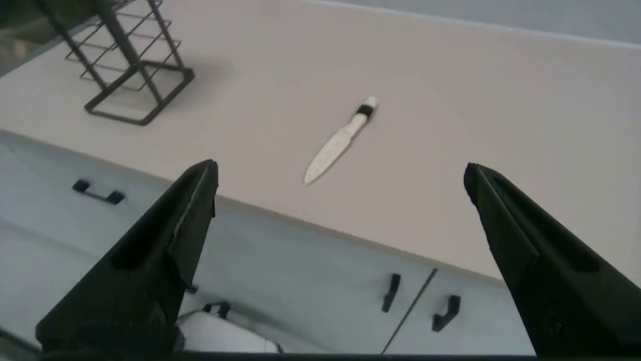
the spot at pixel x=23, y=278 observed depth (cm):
126.3
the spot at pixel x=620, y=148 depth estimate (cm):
46.5
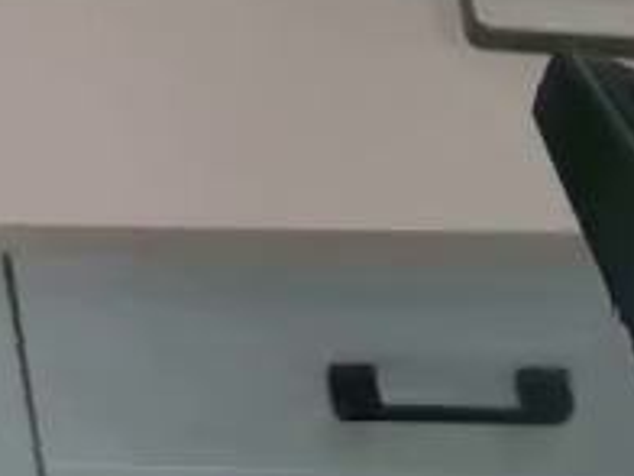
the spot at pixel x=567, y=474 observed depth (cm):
60.8
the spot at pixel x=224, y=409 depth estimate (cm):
51.7
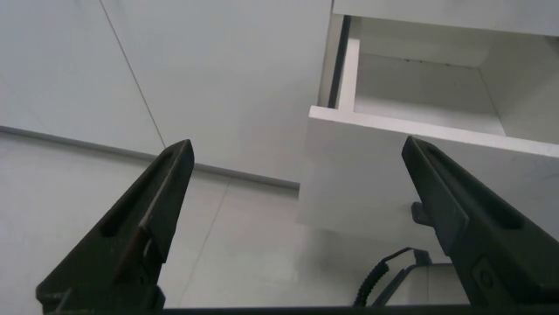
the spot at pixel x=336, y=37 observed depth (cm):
44.4
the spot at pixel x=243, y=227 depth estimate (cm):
82.2
